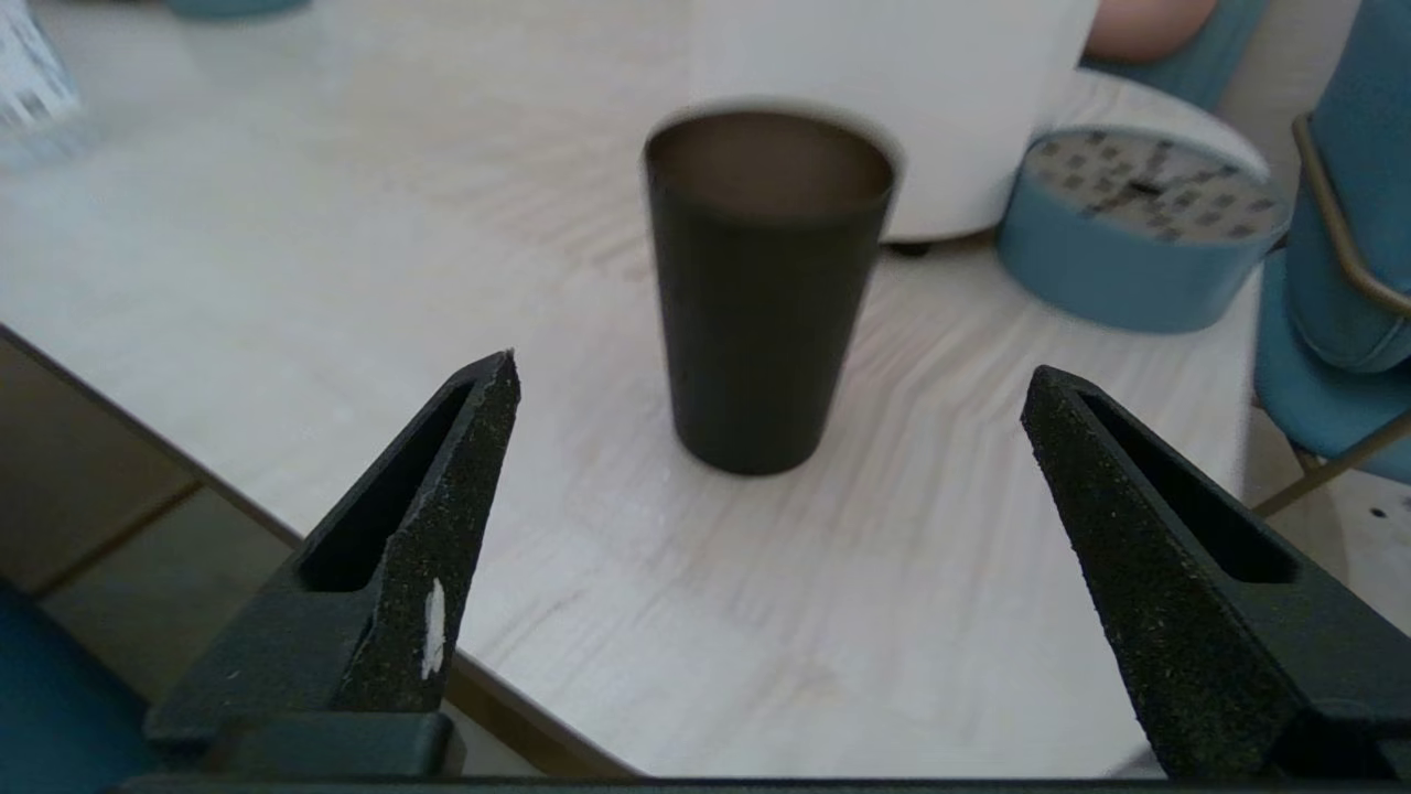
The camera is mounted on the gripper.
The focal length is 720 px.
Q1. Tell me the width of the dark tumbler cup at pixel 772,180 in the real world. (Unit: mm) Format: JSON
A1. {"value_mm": 71}

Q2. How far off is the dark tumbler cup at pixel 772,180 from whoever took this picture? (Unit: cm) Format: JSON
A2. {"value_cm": 25.2}

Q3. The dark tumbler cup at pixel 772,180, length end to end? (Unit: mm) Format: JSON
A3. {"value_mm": 137}

